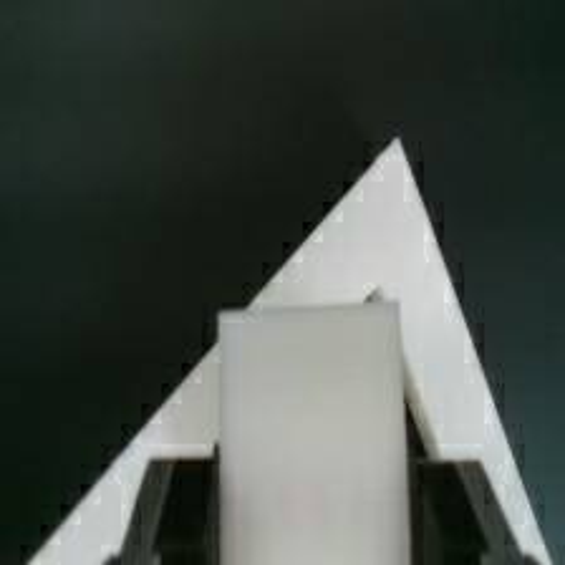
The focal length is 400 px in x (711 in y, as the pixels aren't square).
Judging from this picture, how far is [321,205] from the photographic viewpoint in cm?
16.5

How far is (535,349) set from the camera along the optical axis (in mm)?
165

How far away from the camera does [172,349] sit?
0.544ft

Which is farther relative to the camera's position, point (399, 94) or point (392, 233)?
point (399, 94)

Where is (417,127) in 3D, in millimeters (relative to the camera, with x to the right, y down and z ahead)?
(54, -35, 165)

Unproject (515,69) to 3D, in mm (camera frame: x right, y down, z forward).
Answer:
(94, -48, 165)

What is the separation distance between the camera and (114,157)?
16.6 centimetres

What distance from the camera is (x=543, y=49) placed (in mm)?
165

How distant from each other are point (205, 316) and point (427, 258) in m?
0.09

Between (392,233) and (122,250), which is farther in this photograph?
(122,250)

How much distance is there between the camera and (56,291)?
0.17 meters

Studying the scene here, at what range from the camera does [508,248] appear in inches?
6.48

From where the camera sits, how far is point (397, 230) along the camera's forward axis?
0.14 metres

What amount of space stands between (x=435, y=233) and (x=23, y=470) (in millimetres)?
180

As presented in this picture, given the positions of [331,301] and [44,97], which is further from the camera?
[44,97]

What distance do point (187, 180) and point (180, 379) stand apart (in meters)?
0.05

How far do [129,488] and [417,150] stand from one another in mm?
132

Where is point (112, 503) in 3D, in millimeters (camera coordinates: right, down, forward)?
(-60, 44, 138)

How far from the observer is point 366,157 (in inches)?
6.48

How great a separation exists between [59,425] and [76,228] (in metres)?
0.05

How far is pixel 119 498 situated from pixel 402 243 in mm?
110
